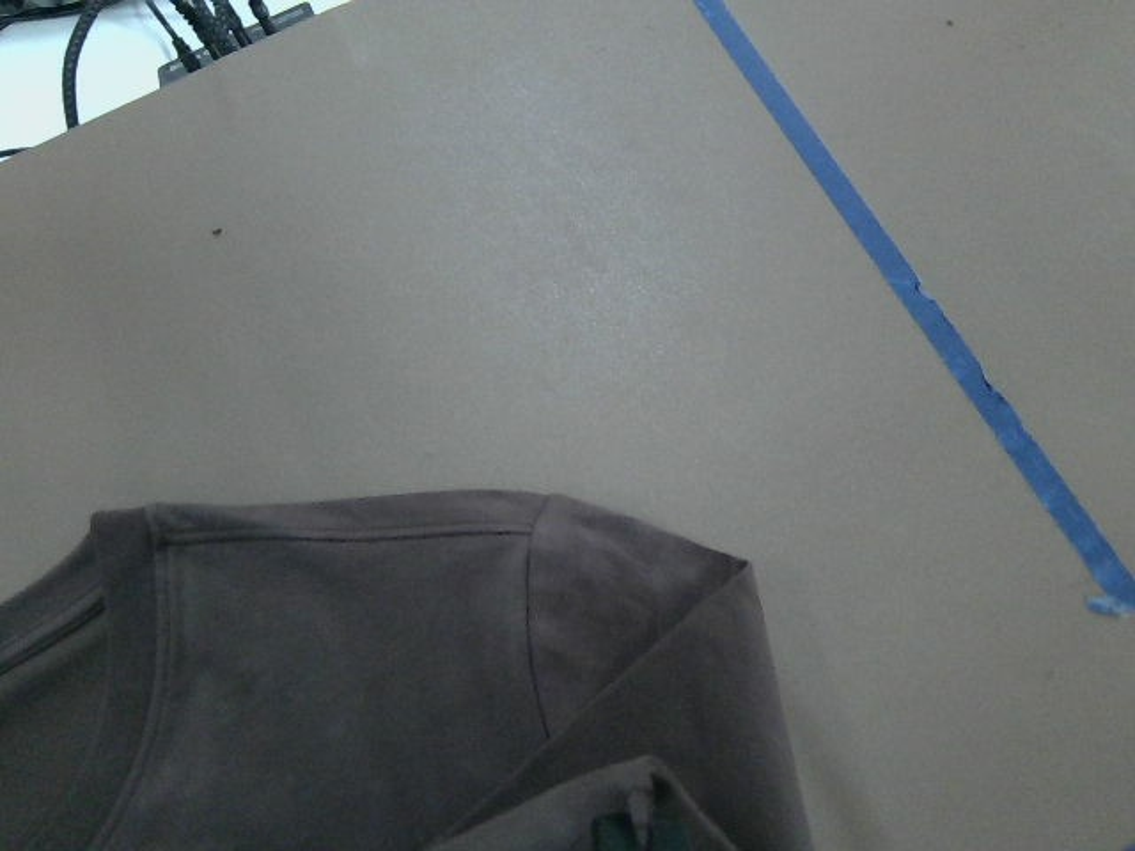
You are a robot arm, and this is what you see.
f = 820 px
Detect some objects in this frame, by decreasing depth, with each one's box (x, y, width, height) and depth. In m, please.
1. dark gray t-shirt: [0, 491, 809, 360], 0.258 m
2. blue tape strip: [693, 0, 442, 615], 0.253 m

